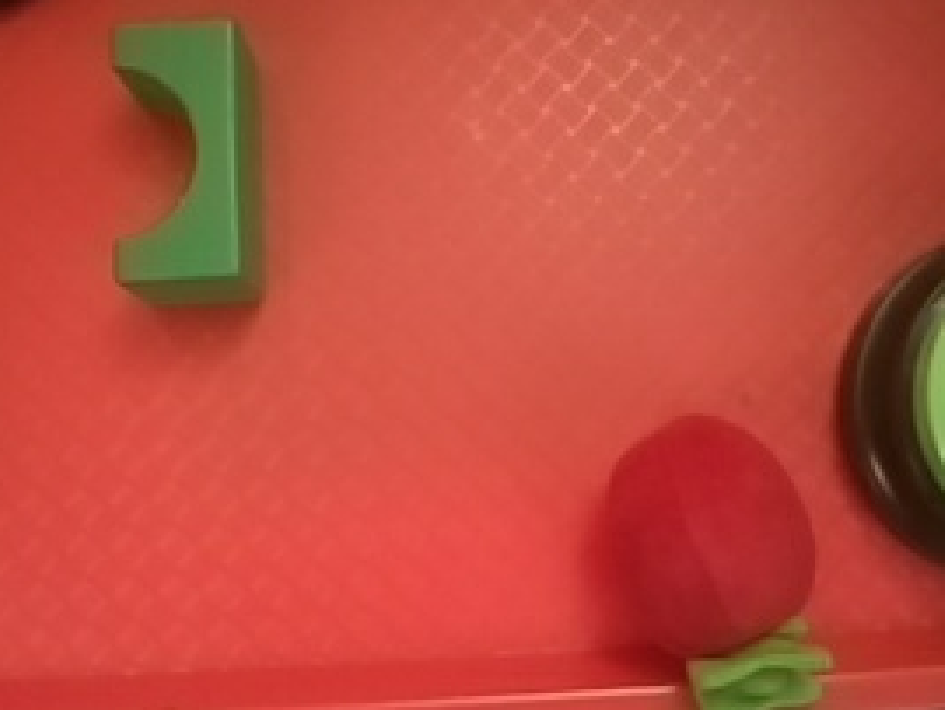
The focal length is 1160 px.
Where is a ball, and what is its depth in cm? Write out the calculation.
Location: (712, 533)
Edges: (660, 429), (750, 642)
Span in the image = √((750 − 660)² + (642 − 429)²) = 231 px
Actual span ≈ 5.2 cm
Distance = focal length × actual span / span in the image = 1160 × 5.2 / 231 = 26.1 cm
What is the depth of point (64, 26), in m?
0.288
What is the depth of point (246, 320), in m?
0.287
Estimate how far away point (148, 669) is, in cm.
28.3
